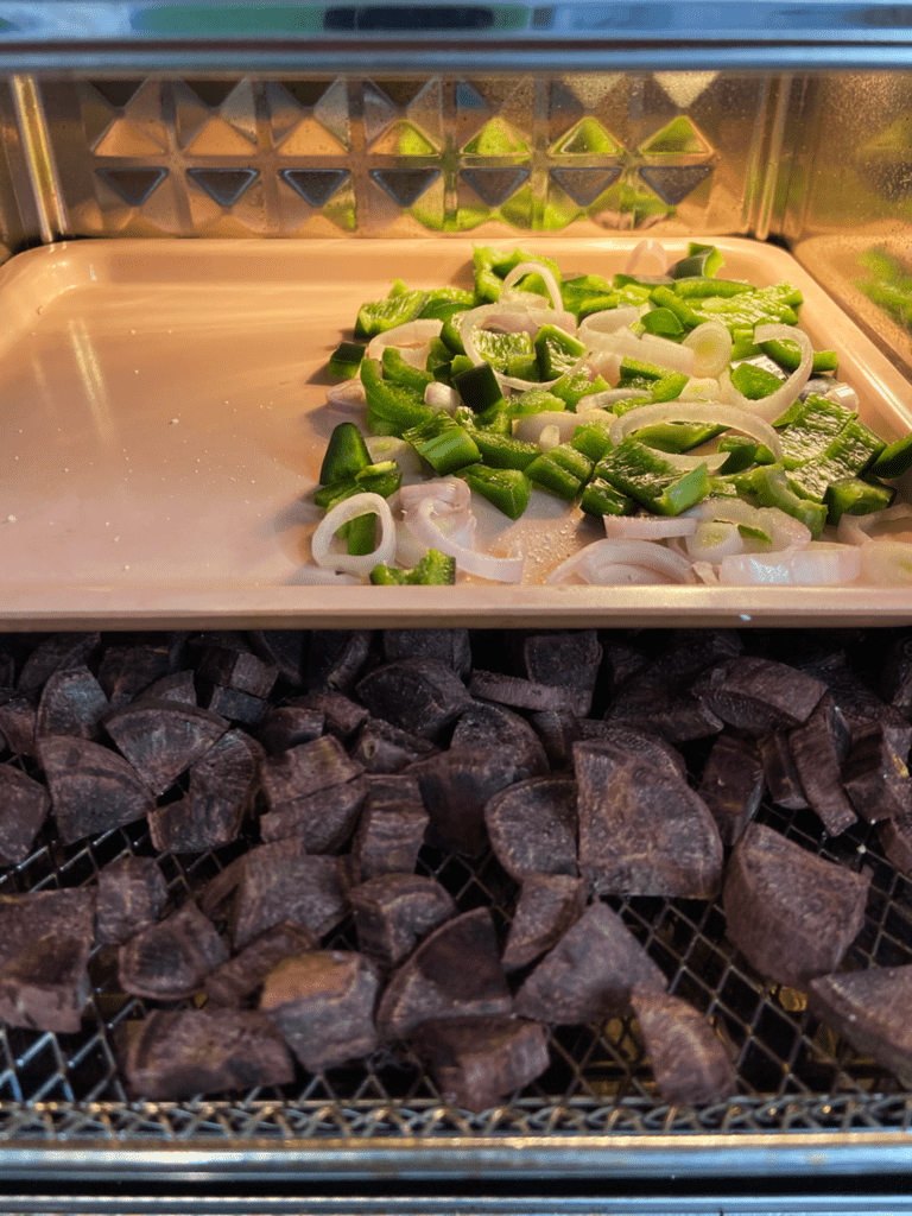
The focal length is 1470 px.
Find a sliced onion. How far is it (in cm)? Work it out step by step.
Pixel: (697, 415)
Opposite edges: (615, 418), (772, 428)
Size in the image = √((772 - 615)² + (428 - 418)²) = 157 px
Real size ≈ 4.9 cm
Depth = focal length · real size / size in the image = 1470 · 4.9 / 157 = 45.9 cm
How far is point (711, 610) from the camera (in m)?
0.375
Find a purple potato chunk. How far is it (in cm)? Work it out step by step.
Pixel: (791, 907)
Opposite edges: (741, 838), (836, 968)
Size in the image = √((836 - 741)² + (968 - 838)²) = 161 px
Real size ≈ 3.8 cm
Depth = focal length · real size / size in the image = 1470 · 3.8 / 161 = 34.7 cm
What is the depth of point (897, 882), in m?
0.373
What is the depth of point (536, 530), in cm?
44.6
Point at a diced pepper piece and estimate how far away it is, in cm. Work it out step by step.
Pixel: (652, 477)
Opposite edges: (602, 458), (703, 498)
Size in the image = √((703 - 602)² + (498 - 458)²) = 109 px
Real size ≈ 3.2 cm
Depth = focal length · real size / size in the image = 1470 · 3.2 / 109 = 43.2 cm
